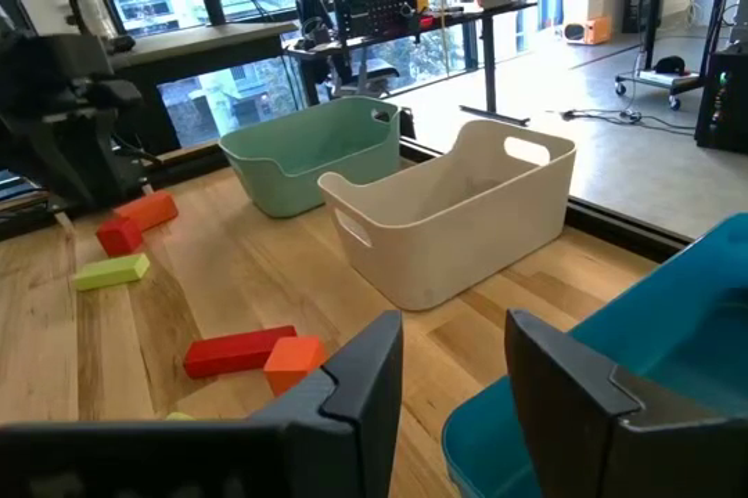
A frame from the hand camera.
sideways offset of the yellow-green block at pixel (119, 270) from fingertips	30.3 cm left
forward reach from fingertips to the red block at pixel (233, 353)	17.5 cm
lateral correction for the orange block at pixel (298, 357)	8.4 cm left
